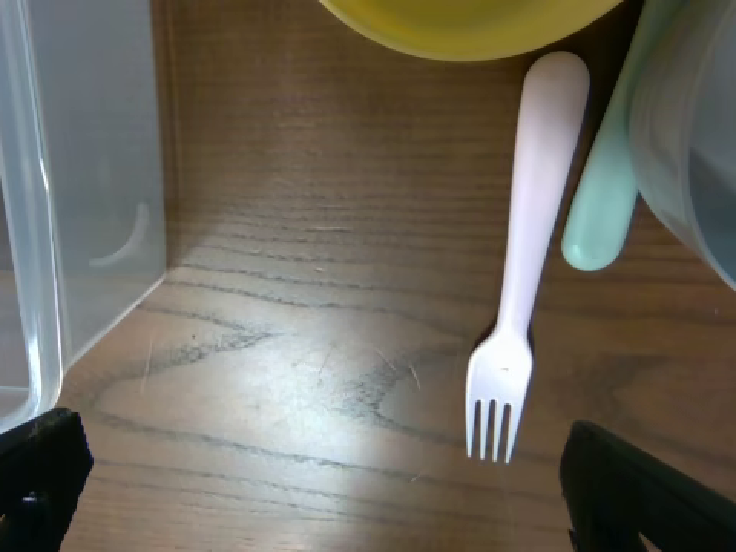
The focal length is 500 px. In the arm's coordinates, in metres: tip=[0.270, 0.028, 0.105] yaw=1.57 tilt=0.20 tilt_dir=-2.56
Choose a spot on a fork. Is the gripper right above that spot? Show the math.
Fork: at (555, 85)
Where the gripper would land: (351, 285)
Gap right in the image ≈ 0.070 m
Gap up in the image ≈ 0.077 m
Image right, in the arm's axes = (cos(yaw), sin(yaw)) = (cos(1.57), sin(1.57)) = (0.001, 1.000)
Image up, in the arm's axes = (-sin(yaw), cos(yaw)) = (-1.000, 0.001)
Move = gap right · image right + gap up · image up = 0.070 · (0.001, 1.000) + 0.077 · (-1.000, 0.001) = (-0.077, 0.070) m
New position = tip + move = (0.270, 0.028) + (-0.077, 0.070) = (0.193, 0.098) m
Distance to move = √((-0.077)² + 0.070²) = 0.104 m
Lined up (within 0.02 m)? 0.104 ≥ 0.02, so no
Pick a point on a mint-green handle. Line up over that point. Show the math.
Mint-green handle: at (600, 216)
Where the gripper would land: (351, 285)
Gap right in the image ≈ 0.090 m
Gap up in the image ≈ 0.032 m
Image right, in the arm's axes = (cos(yaw), sin(yaw)) = (cos(1.57), sin(1.57)) = (0.001, 1.000)
Image up, in the arm's axes = (-sin(yaw), cos(yaw)) = (-1.000, 0.001)
Move = gap right · image right + gap up · image up = 0.090 · (0.001, 1.000) + 0.032 · (-1.000, 0.001) = (-0.032, 0.090) m
New position = tip + move = (0.270, 0.028) + (-0.032, 0.090) = (0.238, 0.118) m
Distance to move = √((-0.032)² + 0.090²) = 0.096 m
Lined up before the move (within 0.02 m)? 0.096 ≥ 0.02, so no
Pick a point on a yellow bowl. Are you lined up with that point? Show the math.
Yellow bowl: at (538, 28)
Where the gripper would land: (351, 285)
Gap right in the image ≈ 0.053 m
Gap up in the image ≈ 0.089 m
Image right, in the arm's axes = (cos(yaw), sin(yaw)) = (cos(1.57), sin(1.57)) = (0.001, 1.000)
Image up, in the arm's axes = (-sin(yaw), cos(yaw)) = (-1.000, 0.001)
Move = gap right · image right + gap up · image up = 0.053 · (0.001, 1.000) + 0.089 · (-1.000, 0.001) = (-0.089, 0.053) m
New position = tip + move = (0.270, 0.028) + (-0.089, 0.053) = (0.181, 0.081) m
Distance to move = √((-0.089)² + 0.053²) = 0.104 m
Lined up (within 0.02 m)? 0.104 ≥ 0.02, so no
